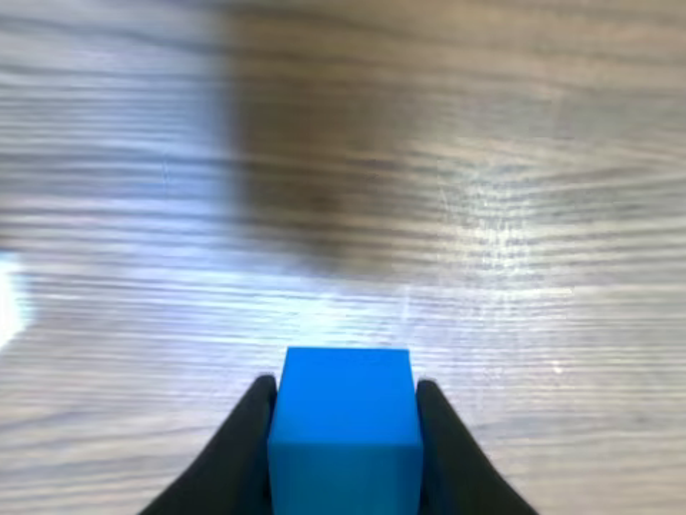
the point at column 555, row 418 depth (centimetres): 16.8
distance from camera to the point at column 628, row 414 (centimetres): 16.7
the point at column 439, row 481 camera distance (centimetres): 6.6
d(the point at column 19, row 321, the point at column 628, row 414) (centimetres): 21.1
the point at column 19, row 321 depth (centimetres): 14.9
the point at column 279, row 108 depth value (centimetres): 12.1
the point at column 515, row 299 observed depth (centimetres): 14.6
the point at column 102, row 76 camera distance (centimetres): 11.8
